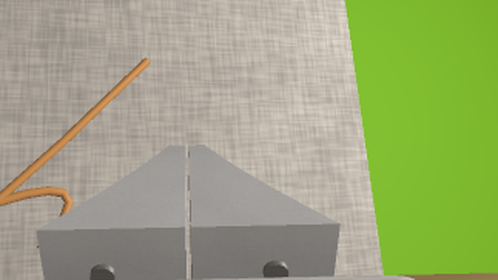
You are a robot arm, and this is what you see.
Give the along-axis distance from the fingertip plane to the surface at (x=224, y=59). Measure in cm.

21.1

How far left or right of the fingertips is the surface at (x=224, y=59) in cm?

right: 2.9

